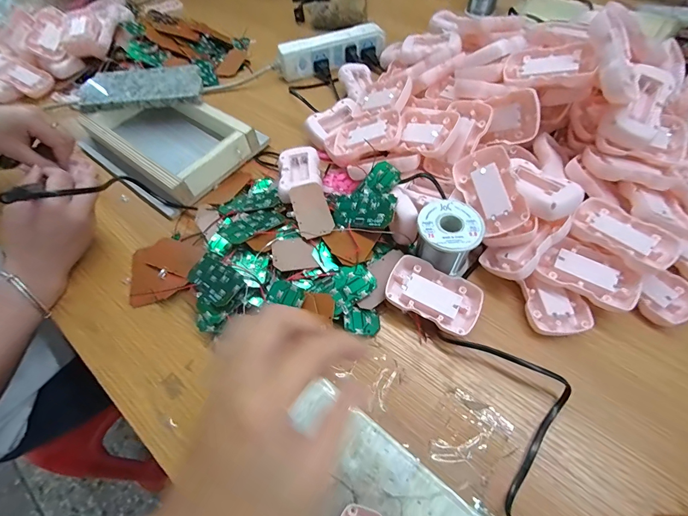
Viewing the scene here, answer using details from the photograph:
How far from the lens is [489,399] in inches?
11.35

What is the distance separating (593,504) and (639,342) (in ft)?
0.516

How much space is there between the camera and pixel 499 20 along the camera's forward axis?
1.486ft

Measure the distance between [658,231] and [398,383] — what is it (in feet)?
0.952

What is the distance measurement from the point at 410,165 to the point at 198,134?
0.398 metres

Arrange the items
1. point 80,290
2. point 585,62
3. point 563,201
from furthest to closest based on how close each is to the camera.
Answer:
point 80,290, point 585,62, point 563,201

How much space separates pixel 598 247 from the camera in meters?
0.322

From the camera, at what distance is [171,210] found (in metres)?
0.419

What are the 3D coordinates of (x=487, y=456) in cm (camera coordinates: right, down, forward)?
(11.6, 16.0, 26.4)

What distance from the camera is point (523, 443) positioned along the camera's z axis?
10.52 inches

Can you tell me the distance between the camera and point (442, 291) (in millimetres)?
320

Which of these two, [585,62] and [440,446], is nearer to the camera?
[440,446]

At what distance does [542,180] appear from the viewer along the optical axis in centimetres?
33.8

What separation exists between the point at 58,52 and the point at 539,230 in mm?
859

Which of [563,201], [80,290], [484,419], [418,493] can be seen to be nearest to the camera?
[418,493]

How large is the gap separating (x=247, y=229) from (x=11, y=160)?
346mm

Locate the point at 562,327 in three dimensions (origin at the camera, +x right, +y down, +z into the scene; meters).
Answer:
(0.206, 0.066, 0.308)

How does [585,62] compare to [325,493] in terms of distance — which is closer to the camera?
[325,493]

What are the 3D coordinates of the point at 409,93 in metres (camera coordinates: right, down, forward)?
(0.083, -0.209, 0.415)

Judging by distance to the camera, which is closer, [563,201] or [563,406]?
[563,406]

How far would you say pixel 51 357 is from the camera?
1.448 feet

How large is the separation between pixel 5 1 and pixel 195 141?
775 mm

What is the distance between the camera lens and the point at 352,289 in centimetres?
32.4
